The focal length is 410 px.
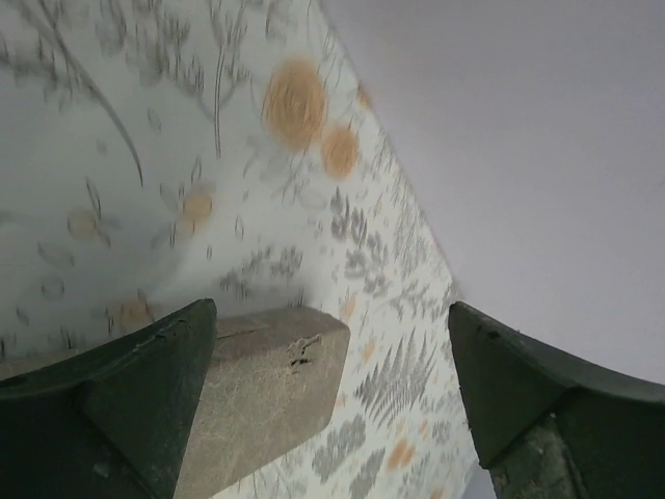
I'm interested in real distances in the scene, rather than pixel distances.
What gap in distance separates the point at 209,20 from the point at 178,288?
0.102m

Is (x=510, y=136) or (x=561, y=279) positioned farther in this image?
(x=561, y=279)

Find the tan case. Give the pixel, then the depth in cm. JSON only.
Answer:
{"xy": [260, 399], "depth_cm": 16.8}

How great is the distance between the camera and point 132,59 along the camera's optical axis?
0.419ft

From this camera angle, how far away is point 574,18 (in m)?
0.128

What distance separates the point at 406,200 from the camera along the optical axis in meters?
0.286

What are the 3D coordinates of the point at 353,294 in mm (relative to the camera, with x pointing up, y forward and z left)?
(-28, 270, -13)

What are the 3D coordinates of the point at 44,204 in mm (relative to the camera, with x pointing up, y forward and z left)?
(15, 121, 87)

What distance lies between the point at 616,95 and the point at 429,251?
8.14 inches

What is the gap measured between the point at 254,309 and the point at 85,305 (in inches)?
3.11

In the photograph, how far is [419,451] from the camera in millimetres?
494

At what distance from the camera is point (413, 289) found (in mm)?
338

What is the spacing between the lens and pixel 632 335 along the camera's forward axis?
0.306 m

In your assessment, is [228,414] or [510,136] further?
[510,136]

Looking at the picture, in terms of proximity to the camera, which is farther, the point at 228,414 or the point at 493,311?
the point at 493,311

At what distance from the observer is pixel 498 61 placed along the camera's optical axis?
0.518ft

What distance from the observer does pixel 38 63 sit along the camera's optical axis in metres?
0.111

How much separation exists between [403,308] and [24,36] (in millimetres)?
286
